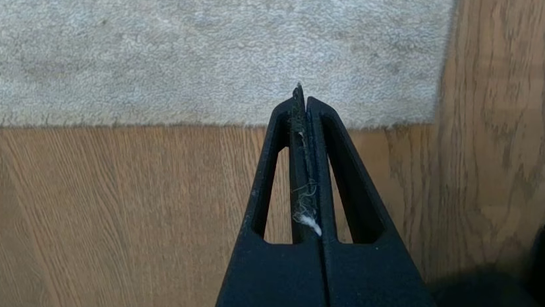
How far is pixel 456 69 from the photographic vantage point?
0.45 meters

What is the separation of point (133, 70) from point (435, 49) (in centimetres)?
31.1

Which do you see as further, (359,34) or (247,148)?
(247,148)

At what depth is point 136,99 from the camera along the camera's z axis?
17.99 inches

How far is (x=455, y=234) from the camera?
0.54 metres

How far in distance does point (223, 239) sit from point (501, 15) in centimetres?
40.6

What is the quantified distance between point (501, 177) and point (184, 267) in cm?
41.2

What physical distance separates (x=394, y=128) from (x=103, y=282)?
17.25 inches

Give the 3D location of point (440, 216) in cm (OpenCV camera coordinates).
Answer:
(20.7, 7.7, 53.0)

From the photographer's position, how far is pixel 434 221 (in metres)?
0.53

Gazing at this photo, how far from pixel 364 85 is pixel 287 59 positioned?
8.2 cm

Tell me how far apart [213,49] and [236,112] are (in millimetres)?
70

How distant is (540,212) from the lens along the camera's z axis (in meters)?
0.52

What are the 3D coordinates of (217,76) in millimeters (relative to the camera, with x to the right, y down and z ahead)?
(-57, -80, 442)

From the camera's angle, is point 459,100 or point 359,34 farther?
point 459,100

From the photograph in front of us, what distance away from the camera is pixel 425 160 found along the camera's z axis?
1.626 ft

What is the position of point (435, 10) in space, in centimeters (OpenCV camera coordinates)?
(15.7, -13.7, 40.5)

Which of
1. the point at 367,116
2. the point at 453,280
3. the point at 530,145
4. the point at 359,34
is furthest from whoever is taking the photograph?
the point at 453,280

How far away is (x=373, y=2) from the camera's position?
40.1cm

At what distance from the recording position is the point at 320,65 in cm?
42.7

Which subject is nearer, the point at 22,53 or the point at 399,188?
the point at 22,53

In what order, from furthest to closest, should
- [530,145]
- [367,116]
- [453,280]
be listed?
[453,280]
[530,145]
[367,116]

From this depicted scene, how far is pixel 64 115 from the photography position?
47.0cm
